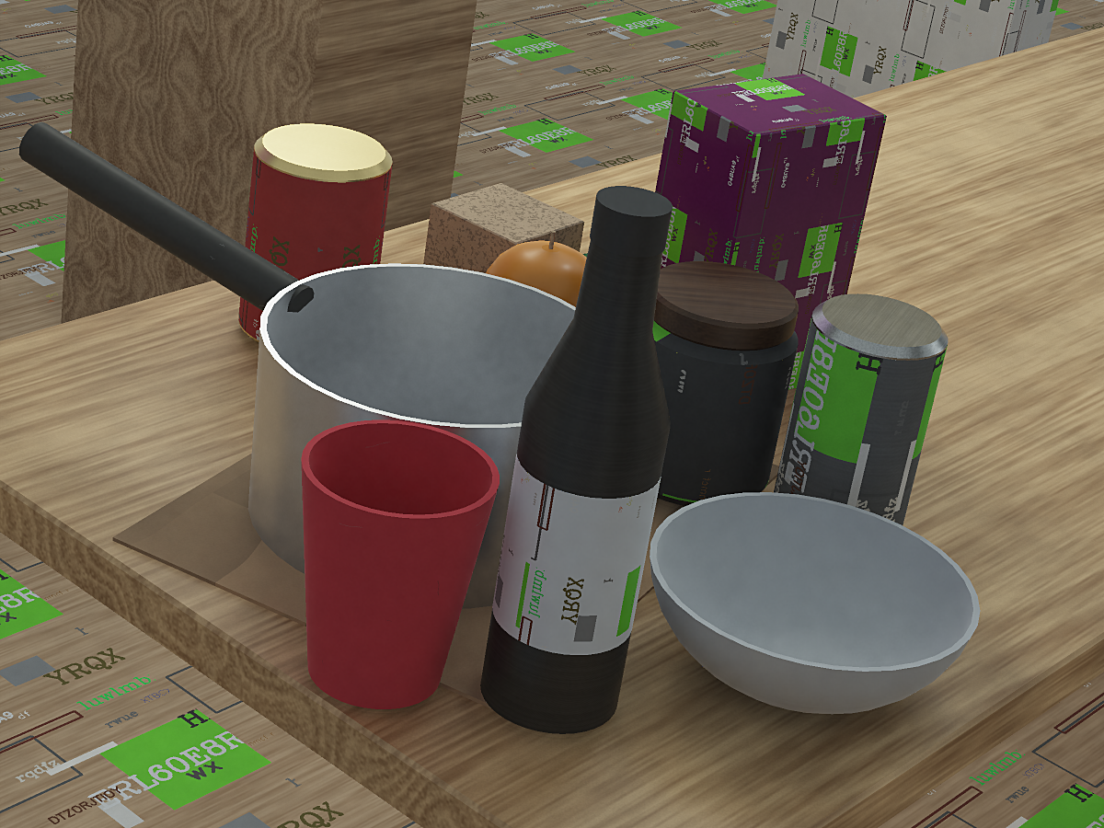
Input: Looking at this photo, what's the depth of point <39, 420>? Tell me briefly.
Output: Somewhere near 115.2 centimeters.
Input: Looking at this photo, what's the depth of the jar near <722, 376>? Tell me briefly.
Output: Somewhere near 112.6 centimeters.
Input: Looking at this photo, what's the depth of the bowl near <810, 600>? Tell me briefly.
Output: Somewhere near 108.7 centimeters.
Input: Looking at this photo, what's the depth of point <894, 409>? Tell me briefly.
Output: Somewhere near 109.4 centimeters.
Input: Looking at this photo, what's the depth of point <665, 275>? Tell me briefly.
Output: Somewhere near 115.8 centimeters.
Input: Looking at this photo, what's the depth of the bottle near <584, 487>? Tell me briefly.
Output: Somewhere near 92.0 centimeters.
